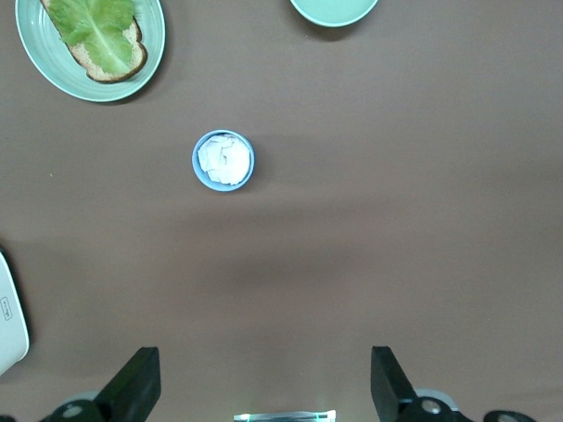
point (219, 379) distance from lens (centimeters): 66.2
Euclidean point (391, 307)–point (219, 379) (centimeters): 34.4
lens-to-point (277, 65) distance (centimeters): 53.4
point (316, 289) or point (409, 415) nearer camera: point (409, 415)
